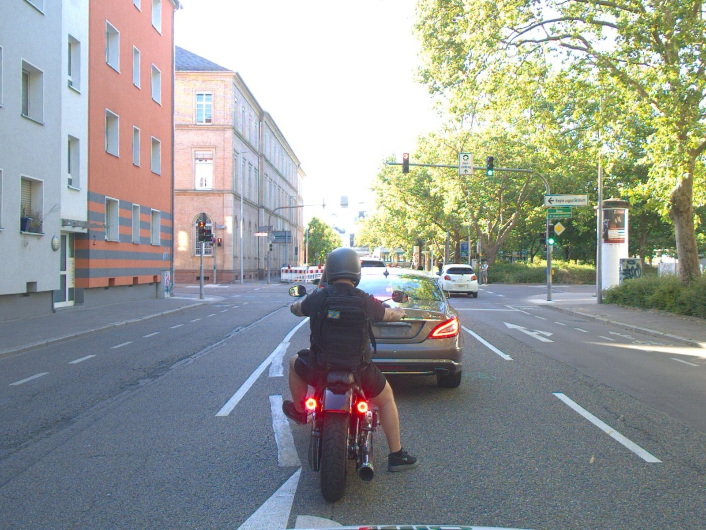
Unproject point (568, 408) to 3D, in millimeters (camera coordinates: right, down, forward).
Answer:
(2322, 1477, 7616)

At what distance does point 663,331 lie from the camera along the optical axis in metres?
16.3

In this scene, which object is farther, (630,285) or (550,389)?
(630,285)

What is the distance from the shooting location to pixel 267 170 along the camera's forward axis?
2523 inches

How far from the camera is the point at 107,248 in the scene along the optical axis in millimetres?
23597

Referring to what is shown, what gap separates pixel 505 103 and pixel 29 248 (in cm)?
1510

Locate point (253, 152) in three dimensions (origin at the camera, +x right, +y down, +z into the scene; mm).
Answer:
(-7966, -8601, 57409)

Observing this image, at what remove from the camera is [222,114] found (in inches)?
1908

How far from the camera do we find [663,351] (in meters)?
13.1

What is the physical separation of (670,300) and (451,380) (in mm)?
14382

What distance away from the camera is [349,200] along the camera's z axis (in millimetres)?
51901

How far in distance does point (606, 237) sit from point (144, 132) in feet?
66.5

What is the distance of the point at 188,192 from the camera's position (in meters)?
48.3

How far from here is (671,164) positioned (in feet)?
65.1

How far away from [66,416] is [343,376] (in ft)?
13.8

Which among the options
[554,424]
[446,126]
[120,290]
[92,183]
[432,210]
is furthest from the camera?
[432,210]

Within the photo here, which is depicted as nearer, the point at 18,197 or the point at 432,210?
the point at 18,197

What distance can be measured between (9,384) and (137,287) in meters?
18.2

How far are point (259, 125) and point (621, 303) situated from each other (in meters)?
42.1

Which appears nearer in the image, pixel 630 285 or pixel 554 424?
pixel 554 424

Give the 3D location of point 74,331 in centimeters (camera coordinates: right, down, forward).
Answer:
(-613, 140, 1592)

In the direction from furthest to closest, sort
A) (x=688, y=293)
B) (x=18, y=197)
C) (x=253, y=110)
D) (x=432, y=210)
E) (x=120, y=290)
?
1. (x=432, y=210)
2. (x=253, y=110)
3. (x=120, y=290)
4. (x=688, y=293)
5. (x=18, y=197)

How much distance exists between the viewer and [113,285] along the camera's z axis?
24.4 meters
